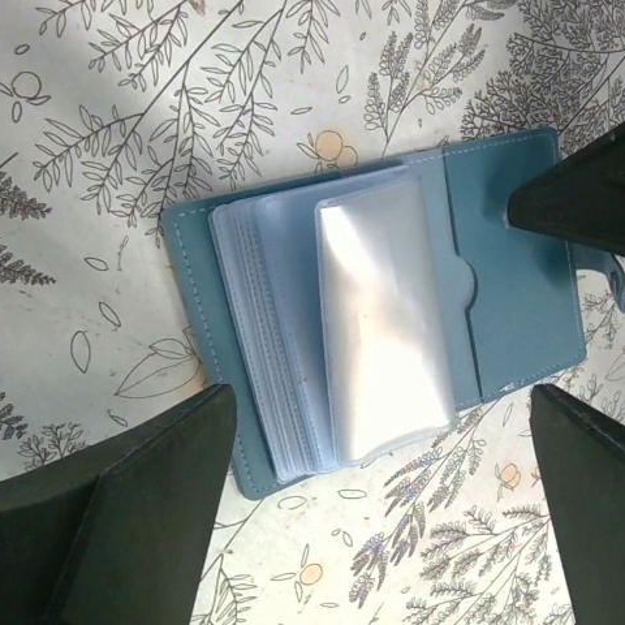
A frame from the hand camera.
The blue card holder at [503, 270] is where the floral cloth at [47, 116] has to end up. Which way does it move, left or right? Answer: Right.
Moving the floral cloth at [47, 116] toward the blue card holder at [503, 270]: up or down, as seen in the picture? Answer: Down.
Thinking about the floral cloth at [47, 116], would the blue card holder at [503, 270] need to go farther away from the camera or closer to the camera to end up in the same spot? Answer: Closer.
